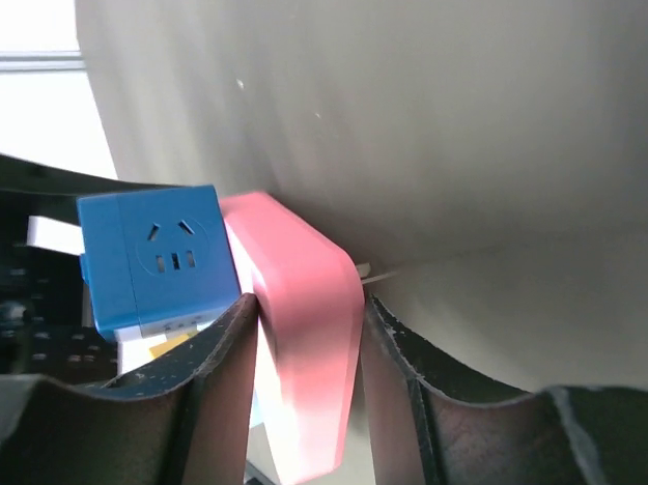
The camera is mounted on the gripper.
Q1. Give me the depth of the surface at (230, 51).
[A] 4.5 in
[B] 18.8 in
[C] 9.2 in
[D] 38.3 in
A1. C

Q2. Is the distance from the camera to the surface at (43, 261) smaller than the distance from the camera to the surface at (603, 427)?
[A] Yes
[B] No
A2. B

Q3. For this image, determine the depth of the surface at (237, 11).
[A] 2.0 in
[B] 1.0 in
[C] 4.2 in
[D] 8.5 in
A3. D

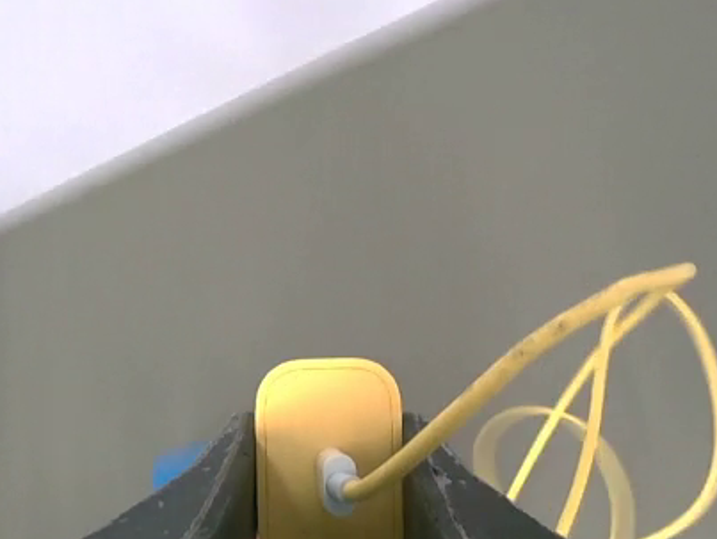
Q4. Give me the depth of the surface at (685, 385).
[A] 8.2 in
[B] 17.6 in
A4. B

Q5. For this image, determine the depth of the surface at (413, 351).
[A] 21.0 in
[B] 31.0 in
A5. A

